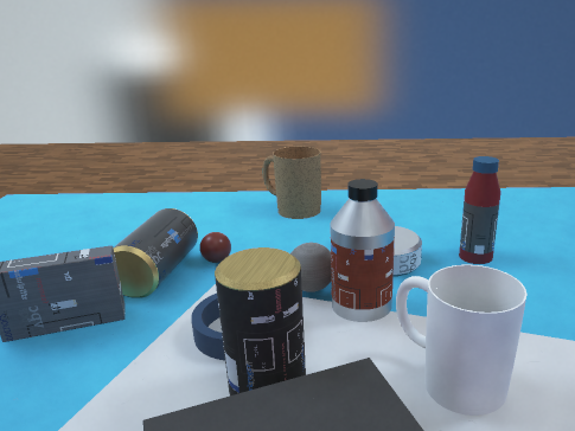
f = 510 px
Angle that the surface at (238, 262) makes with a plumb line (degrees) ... 90 deg
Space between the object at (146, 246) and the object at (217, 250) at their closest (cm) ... 1 cm
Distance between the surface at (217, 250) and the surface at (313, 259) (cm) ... 15 cm
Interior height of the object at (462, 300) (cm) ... 9 cm
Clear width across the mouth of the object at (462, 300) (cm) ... 7 cm
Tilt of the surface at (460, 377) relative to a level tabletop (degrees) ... 88 deg
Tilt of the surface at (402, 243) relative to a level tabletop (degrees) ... 1 deg
